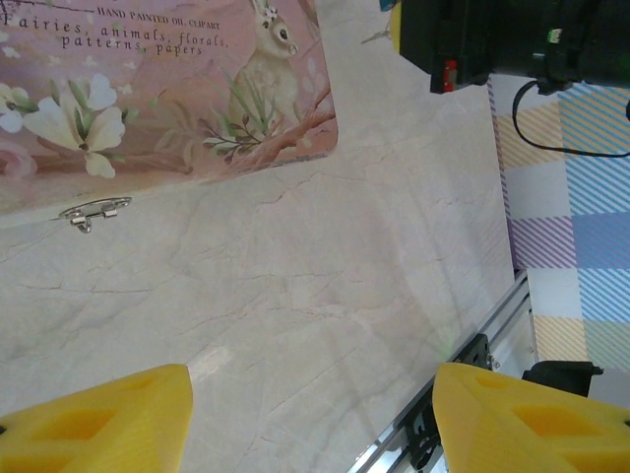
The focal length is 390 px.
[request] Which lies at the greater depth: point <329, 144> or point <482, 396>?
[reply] point <329, 144>
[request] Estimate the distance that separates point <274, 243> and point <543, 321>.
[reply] roughly 602 millimeters
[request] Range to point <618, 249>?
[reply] roughly 570 millimeters
